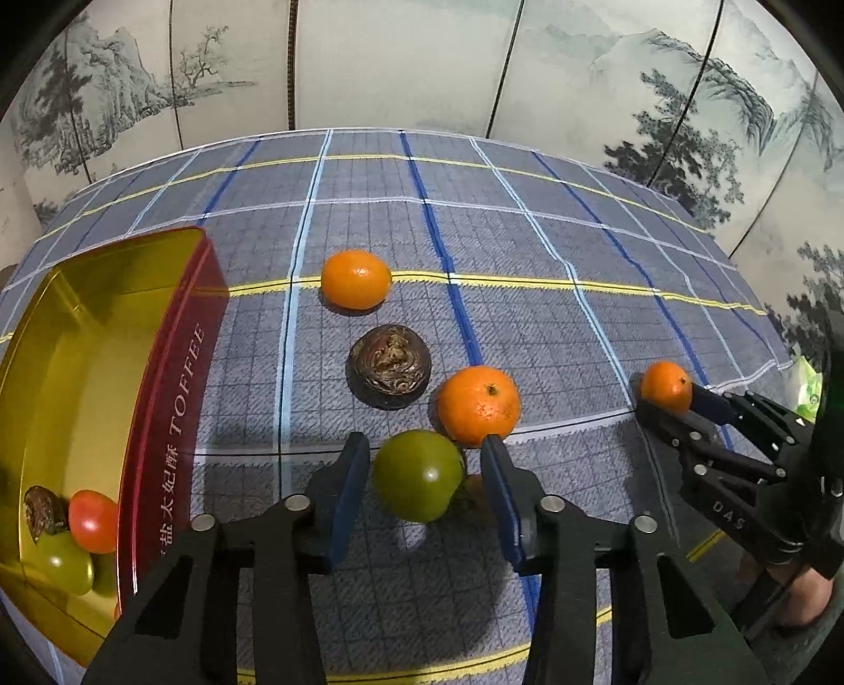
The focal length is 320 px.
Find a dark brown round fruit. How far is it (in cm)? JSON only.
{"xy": [389, 365], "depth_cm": 14.2}
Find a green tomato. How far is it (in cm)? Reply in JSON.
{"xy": [419, 476], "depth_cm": 10.8}
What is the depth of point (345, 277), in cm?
16.4
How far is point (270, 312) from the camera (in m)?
0.177
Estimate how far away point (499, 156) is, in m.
0.380
